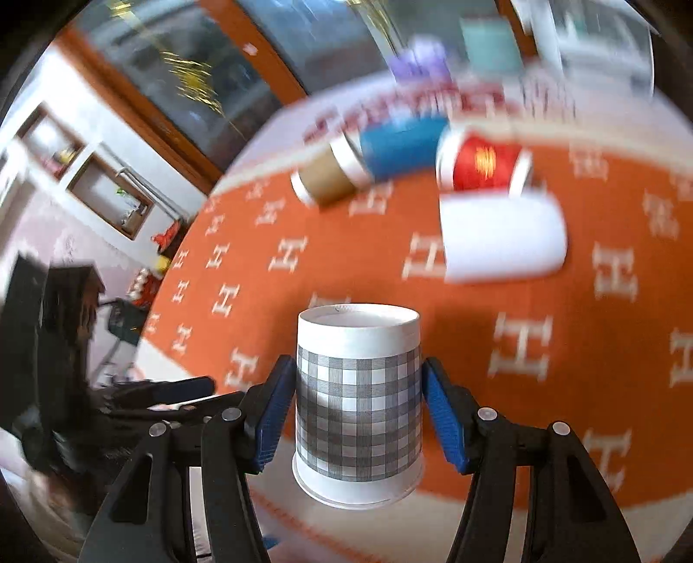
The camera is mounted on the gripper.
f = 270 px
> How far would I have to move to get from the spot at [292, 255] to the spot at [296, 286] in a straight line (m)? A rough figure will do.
0.05 m.
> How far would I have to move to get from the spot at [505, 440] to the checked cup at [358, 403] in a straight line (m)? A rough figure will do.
0.05 m.
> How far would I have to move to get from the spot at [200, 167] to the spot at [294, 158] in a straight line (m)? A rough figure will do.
1.03 m.
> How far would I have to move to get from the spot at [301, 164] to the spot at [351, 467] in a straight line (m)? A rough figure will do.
0.46 m.
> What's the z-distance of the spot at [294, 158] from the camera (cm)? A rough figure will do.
46 cm.
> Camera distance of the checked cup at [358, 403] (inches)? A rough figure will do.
4 in.
